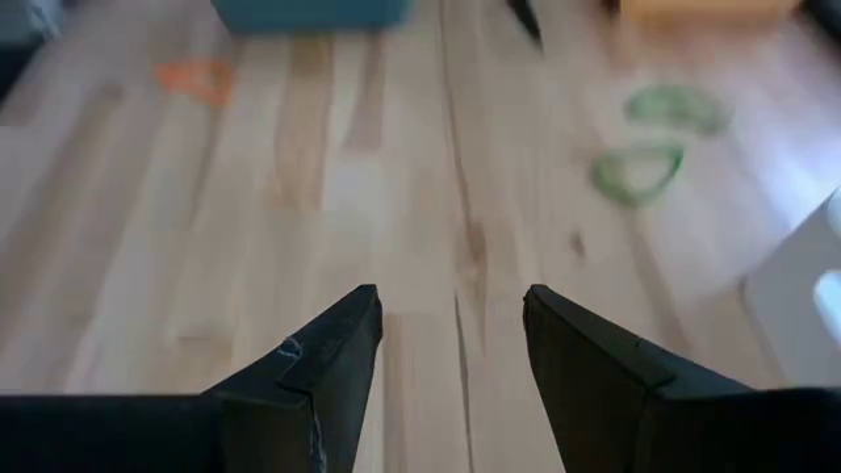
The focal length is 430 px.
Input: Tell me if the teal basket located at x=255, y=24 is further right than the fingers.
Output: nope
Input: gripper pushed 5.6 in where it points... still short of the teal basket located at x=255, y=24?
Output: yep
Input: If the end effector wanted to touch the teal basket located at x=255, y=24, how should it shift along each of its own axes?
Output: 6.3 in left; 3.8 in up; 13.1 in forward
